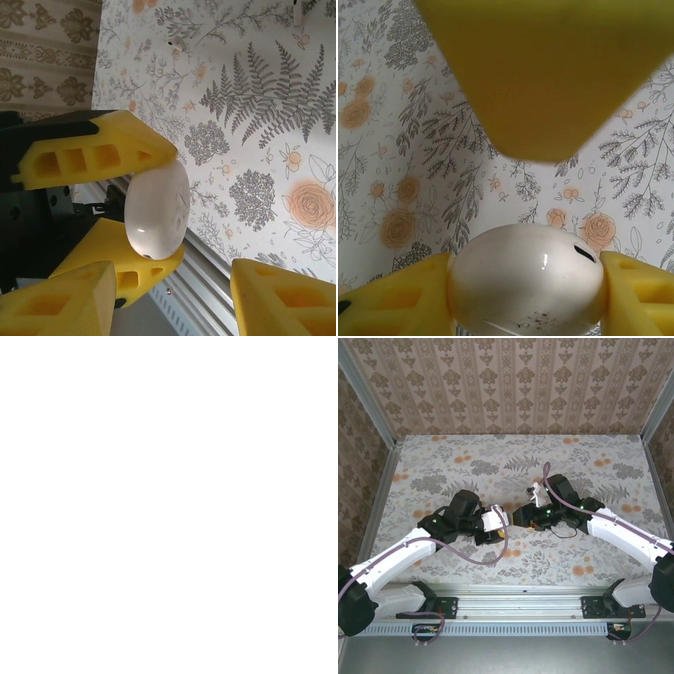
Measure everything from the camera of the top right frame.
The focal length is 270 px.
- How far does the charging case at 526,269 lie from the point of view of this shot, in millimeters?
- 68 millimeters
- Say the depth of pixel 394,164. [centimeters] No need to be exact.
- 32 centimeters
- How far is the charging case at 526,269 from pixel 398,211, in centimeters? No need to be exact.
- 25 centimeters
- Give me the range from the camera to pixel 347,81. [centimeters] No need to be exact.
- 39 centimeters
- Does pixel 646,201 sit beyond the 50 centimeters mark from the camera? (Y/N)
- N
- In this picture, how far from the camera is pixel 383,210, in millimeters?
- 298 millimeters
